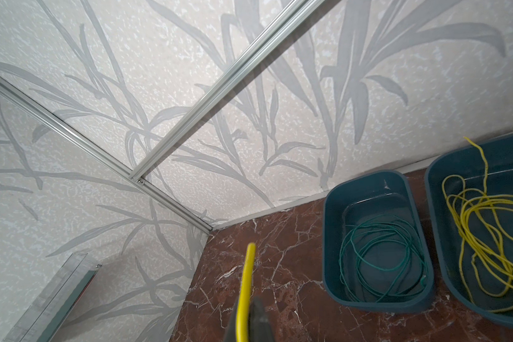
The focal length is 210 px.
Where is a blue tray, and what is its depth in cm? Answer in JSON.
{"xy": [378, 193], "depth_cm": 46.6}
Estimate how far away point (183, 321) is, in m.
0.731
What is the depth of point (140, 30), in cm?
44.3
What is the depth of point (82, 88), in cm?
60.0
